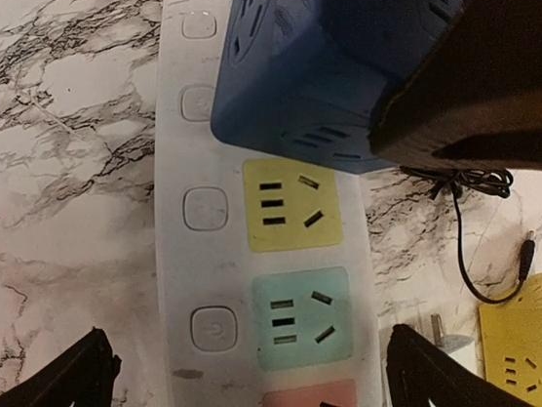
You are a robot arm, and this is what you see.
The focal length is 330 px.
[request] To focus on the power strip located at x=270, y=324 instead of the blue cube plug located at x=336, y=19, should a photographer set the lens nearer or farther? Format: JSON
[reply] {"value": "farther"}
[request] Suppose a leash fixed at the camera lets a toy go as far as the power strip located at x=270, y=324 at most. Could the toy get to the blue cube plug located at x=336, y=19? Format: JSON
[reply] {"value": "yes"}
